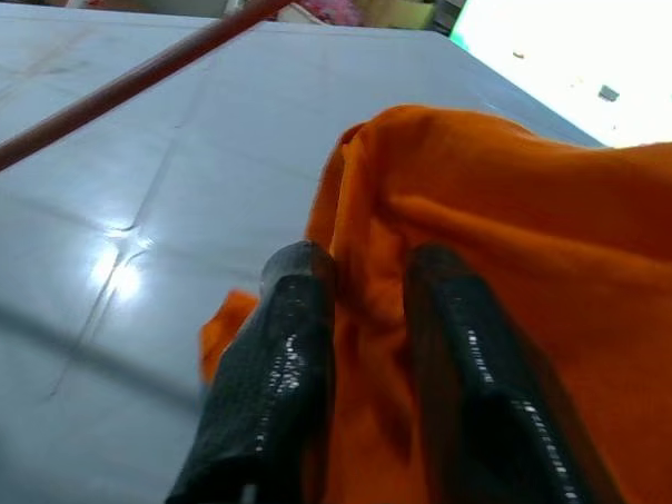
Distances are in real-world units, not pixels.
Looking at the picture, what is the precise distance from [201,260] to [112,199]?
0.059 meters

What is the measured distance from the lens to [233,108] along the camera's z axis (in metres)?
0.338

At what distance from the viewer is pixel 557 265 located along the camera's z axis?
3.70 inches

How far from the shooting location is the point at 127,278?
19.6cm

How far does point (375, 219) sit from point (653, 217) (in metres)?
0.059

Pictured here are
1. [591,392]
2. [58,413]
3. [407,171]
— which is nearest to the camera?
[591,392]

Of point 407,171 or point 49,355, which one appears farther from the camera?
point 49,355

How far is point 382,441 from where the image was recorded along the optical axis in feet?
0.320

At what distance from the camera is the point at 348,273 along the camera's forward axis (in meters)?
0.104

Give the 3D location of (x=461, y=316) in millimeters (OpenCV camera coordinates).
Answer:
(19, 10, 69)

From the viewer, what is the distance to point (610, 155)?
9.5 centimetres

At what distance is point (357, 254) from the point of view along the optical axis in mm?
106

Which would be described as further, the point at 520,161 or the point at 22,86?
the point at 22,86

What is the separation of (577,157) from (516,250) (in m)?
0.024

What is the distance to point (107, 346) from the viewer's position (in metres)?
0.169

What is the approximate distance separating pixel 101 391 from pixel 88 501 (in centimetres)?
3.6

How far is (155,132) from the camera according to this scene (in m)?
0.283

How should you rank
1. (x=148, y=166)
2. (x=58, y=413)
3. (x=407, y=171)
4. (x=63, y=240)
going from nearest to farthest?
1. (x=407, y=171)
2. (x=58, y=413)
3. (x=63, y=240)
4. (x=148, y=166)

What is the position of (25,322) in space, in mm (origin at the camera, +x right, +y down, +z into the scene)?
(-116, 26, 167)

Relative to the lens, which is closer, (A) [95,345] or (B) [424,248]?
(B) [424,248]

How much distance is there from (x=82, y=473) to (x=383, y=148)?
0.132 m

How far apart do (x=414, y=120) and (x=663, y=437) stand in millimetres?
83

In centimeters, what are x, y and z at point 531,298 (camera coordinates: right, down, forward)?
(4.2, 1.0, 9.8)
